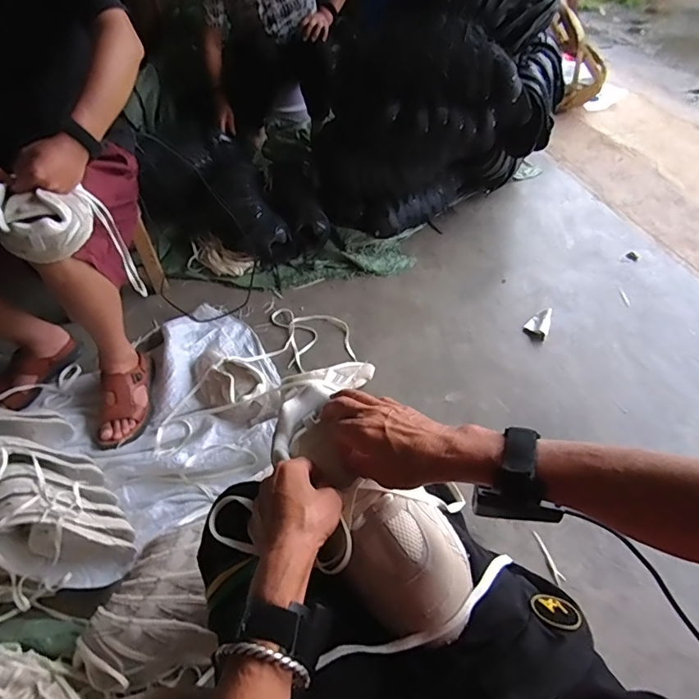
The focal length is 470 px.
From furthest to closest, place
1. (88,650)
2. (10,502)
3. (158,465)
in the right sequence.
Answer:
(158,465)
(10,502)
(88,650)

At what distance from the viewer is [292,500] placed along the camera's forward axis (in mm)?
373

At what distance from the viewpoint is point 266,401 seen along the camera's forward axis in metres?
1.198

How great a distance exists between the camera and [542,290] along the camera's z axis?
1.607m

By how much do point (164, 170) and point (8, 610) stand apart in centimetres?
136.5

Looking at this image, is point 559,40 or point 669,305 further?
point 559,40

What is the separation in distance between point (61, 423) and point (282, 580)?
108.1 cm

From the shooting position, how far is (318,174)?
5.927 feet

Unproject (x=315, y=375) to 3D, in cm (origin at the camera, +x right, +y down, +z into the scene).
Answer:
(-8.1, 6.1, 111.8)

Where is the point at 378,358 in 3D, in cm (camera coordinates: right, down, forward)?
(8.5, 2.7, 136.5)

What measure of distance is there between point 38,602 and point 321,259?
1.226m

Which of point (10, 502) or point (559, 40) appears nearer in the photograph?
point (10, 502)

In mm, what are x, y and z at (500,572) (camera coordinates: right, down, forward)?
(151, 223, 470)

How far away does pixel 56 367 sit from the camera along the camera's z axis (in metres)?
1.376

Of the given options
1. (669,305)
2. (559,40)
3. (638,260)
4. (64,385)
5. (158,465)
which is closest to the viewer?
(158,465)

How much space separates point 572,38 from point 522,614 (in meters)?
2.620

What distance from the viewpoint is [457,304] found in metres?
1.539

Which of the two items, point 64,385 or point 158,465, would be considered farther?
point 64,385

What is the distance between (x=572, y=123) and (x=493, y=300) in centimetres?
153.9

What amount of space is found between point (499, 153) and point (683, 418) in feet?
3.574

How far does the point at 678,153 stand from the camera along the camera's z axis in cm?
227.0

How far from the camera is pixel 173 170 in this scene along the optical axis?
1671mm

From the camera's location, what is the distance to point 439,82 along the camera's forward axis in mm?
1328
